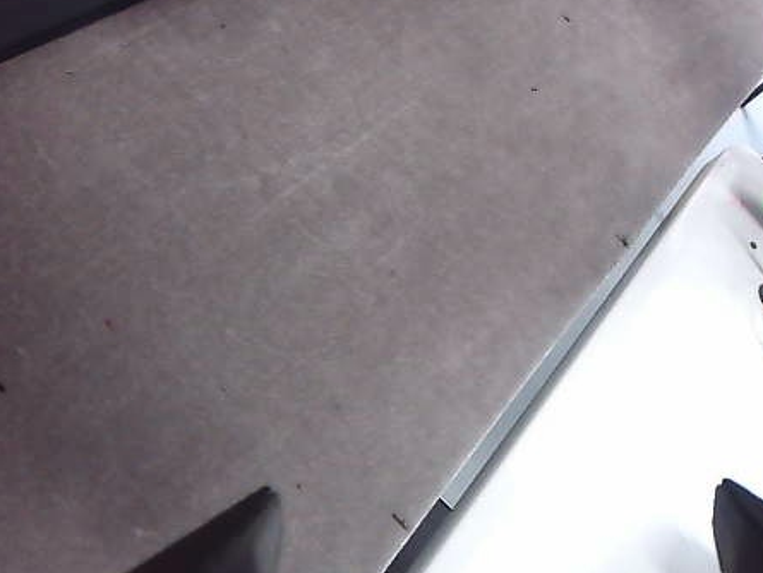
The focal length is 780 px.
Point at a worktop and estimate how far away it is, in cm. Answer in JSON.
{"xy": [283, 285], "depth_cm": 34.2}
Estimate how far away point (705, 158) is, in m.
0.554
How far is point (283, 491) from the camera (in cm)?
31.0
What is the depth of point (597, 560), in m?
0.362
